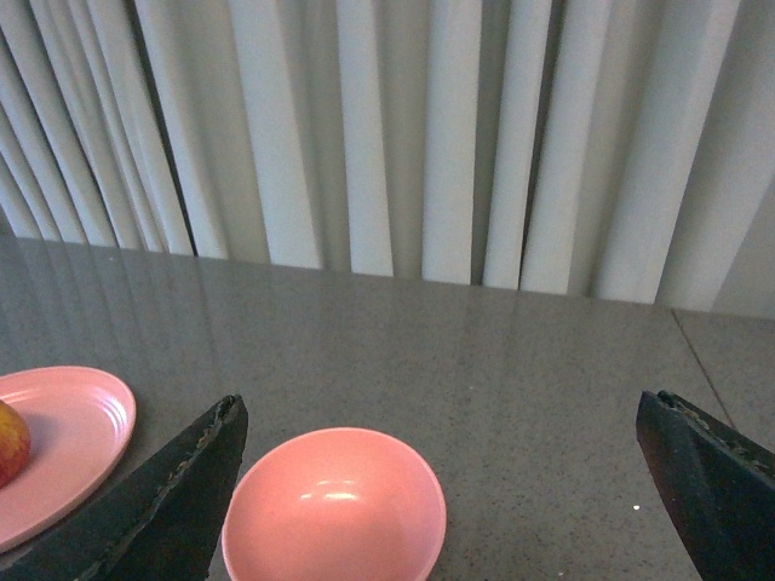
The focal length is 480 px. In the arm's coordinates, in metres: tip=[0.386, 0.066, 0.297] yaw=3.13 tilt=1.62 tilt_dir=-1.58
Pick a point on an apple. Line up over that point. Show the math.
Apple: at (15, 432)
Going straight down, the gripper lands: below the picture
Offset right in the picture ≈ -0.300 m
Offset up in the picture ≈ 0.201 m
Picture right, in the arm's axes = (cos(yaw), sin(yaw)) = (cos(3.13), sin(3.13)) = (-1.000, 0.012)
Picture up, in the arm's axes = (-sin(yaw), cos(yaw)) = (-0.012, -1.000)
Move = offset right * picture right + offset up * picture up = -0.300 * (-1.000, 0.012) + 0.201 * (-0.012, -1.000) = (0.298, -0.205) m
Goal = tip + move = (0.386, 0.066) + (0.298, -0.205) = (0.684, -0.139) m
Distance to move = sqrt(0.298^2 + (-0.205)^2) = 0.362 m
Lined up before moving (within 0.02 m)? 0.362 >= 0.02, so no
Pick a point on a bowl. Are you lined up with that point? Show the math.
Bowl: at (343, 502)
Going straight down, the gripper lands: below the picture
Offset right in the picture ≈ -0.046 m
Offset up in the picture ≈ 0.170 m
Picture right, in the arm's axes = (cos(yaw), sin(yaw)) = (cos(3.13), sin(3.13)) = (-1.000, 0.012)
Picture up, in the arm's axes = (-sin(yaw), cos(yaw)) = (-0.012, -1.000)
Move = offset right * picture right + offset up * picture up = -0.046 * (-1.000, 0.012) + 0.170 * (-0.012, -1.000) = (0.044, -0.171) m
Goal = tip + move = (0.386, 0.066) + (0.044, -0.171) = (0.430, -0.105) m
Distance to move = sqrt(0.044^2 + (-0.171)^2) = 0.177 m
Lined up (within 0.02 m)? 0.177 >= 0.02, so no
